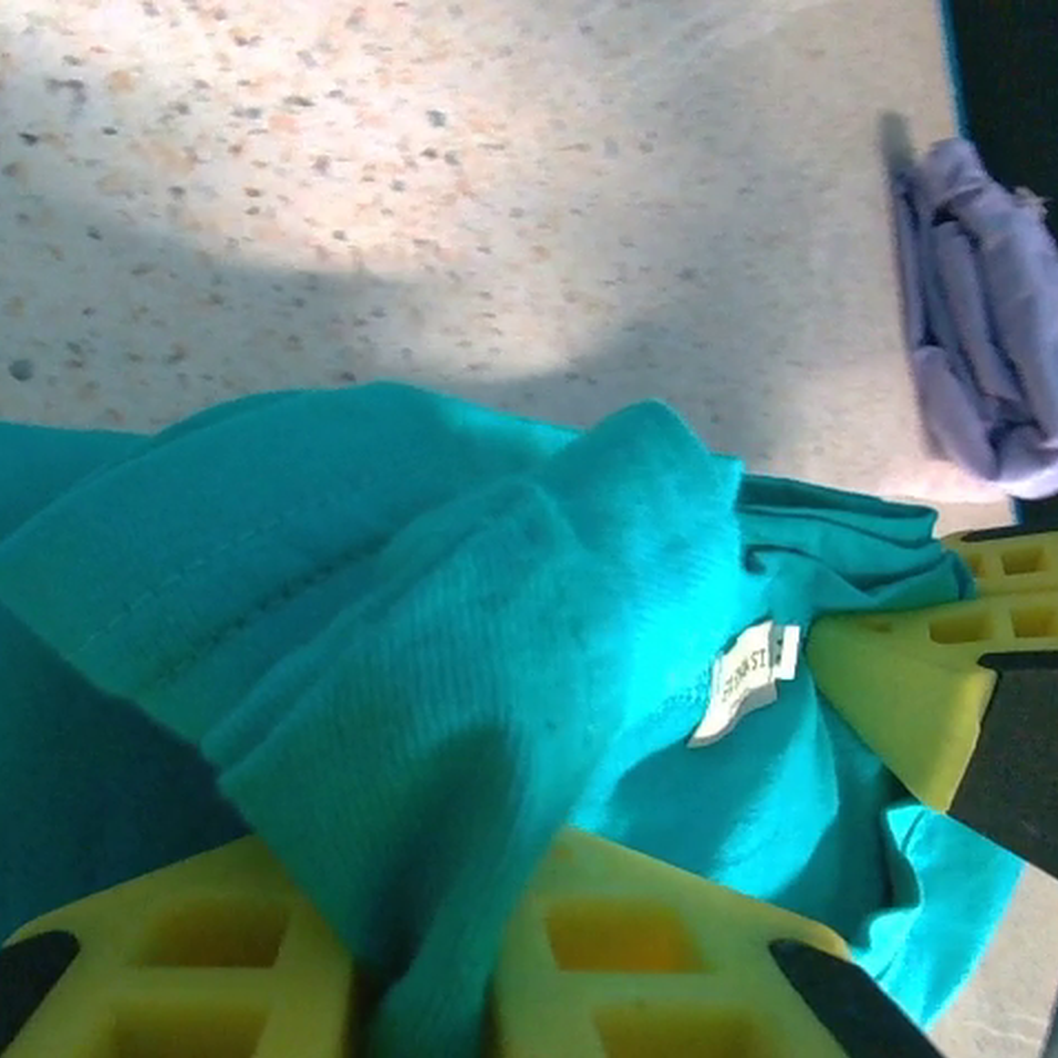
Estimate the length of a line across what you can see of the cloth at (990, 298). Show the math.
True size ≈ 16.8 cm
Edge pixels: (972, 146), (1014, 493)
Size in the image = √((1014 - 972)² + (493 - 146)²) = 350 px
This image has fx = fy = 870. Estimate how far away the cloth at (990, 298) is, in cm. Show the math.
Depth = focal length · true size / size in the image = 870 · 16.8 / 350 = 41.8 cm
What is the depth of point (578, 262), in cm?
21.7
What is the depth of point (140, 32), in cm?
13.5
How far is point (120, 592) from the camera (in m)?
0.072
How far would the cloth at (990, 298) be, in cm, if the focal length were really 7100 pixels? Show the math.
Depth = focal length · true size / size in the image = 7100 · 16.8 / 350 = 340.8 cm
